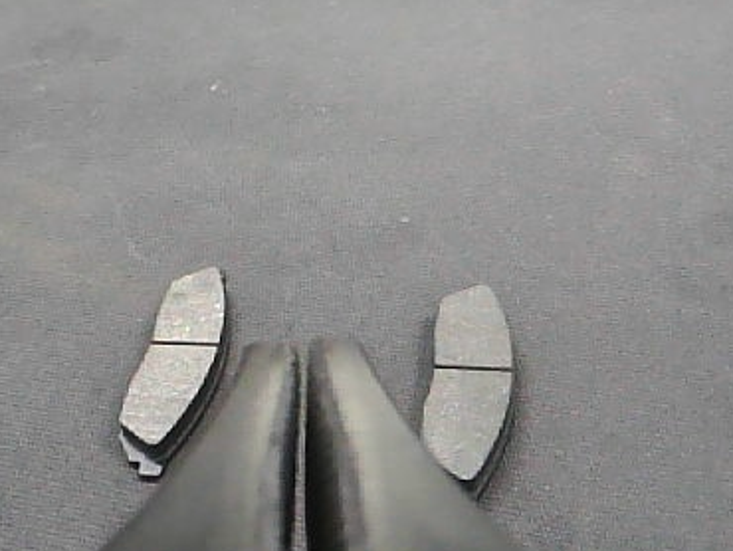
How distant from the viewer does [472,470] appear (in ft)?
1.265

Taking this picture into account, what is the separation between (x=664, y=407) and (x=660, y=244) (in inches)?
3.79

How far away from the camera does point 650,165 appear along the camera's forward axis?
1.718 feet

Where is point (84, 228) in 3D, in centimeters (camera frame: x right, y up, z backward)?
(-15.3, 2.5, -52.2)

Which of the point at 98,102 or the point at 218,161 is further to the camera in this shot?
the point at 98,102

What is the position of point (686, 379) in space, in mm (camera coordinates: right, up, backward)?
(131, -42, -425)

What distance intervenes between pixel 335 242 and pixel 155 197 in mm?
111

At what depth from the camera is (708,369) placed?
1.402 feet

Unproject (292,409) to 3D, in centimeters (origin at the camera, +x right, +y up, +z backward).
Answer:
(-0.8, -1.4, -10.4)

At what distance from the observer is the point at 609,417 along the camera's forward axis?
0.414 metres

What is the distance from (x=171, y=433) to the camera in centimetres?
41.3

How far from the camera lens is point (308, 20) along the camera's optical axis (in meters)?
0.658

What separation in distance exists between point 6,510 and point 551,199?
29.5 cm

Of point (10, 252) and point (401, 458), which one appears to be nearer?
point (401, 458)

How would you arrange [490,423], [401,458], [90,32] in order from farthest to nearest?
[90,32], [490,423], [401,458]

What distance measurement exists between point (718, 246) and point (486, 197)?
0.112 m

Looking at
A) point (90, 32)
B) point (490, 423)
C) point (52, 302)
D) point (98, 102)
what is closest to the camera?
point (490, 423)

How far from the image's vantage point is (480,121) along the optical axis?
561mm

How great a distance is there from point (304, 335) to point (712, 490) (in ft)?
0.585

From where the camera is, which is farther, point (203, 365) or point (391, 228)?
point (391, 228)

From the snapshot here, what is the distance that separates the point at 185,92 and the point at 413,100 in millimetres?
146

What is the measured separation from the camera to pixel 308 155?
551 mm

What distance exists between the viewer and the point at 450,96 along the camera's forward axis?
0.583m
